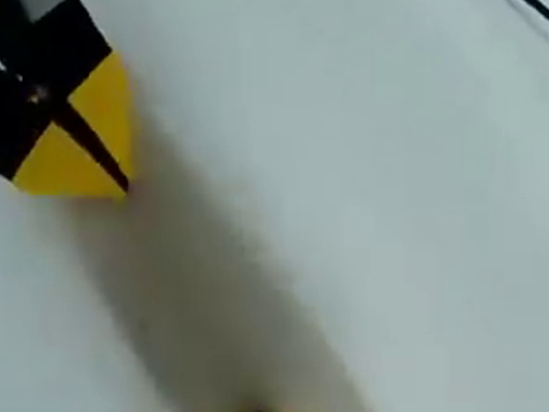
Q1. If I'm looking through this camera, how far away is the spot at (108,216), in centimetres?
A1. About 16.2 centimetres from the camera.

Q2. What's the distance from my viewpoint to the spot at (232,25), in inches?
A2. About 7.5 inches from the camera.

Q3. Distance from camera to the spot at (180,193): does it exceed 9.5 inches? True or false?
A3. False

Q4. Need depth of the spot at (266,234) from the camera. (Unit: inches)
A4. Close to 6.3 inches.

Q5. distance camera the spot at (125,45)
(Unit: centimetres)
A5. It's 18.8 centimetres away.

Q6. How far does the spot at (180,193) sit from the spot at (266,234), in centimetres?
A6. Looks like 4.1 centimetres.

